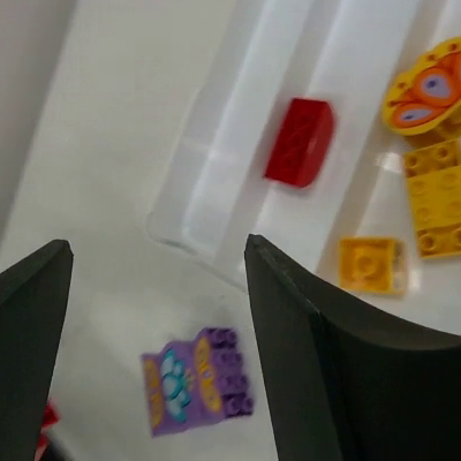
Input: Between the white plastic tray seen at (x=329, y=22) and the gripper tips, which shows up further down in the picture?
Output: The gripper tips.
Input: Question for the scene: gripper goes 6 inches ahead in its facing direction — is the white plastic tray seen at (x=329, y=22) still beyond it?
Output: Yes.
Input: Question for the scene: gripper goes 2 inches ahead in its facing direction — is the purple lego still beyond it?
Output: No.
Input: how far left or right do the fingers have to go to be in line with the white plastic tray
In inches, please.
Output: 4.9 inches right.
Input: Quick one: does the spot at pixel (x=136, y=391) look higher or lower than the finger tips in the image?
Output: Lower.
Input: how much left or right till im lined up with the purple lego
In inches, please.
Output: 0.9 inches right.
